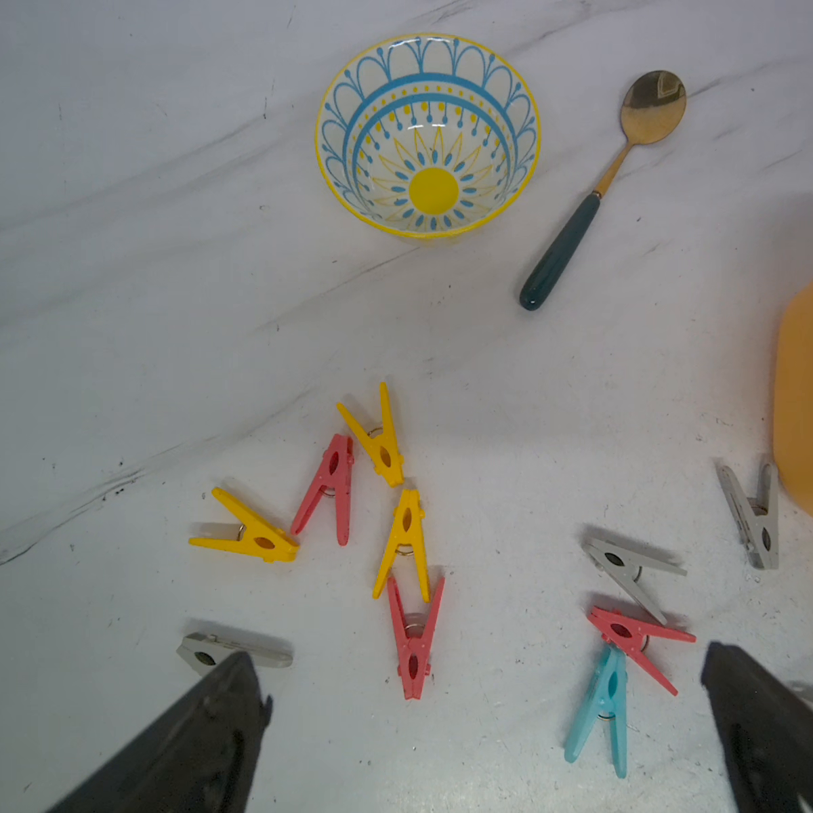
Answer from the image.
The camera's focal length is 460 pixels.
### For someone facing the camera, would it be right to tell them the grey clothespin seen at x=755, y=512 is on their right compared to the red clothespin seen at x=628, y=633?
no

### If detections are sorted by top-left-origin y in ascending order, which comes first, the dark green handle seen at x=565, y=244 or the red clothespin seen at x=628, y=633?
the dark green handle

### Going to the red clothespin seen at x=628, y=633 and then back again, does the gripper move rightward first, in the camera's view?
yes

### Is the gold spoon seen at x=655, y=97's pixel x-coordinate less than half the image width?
no

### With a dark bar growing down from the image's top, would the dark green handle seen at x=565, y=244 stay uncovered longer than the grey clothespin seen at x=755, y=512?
no

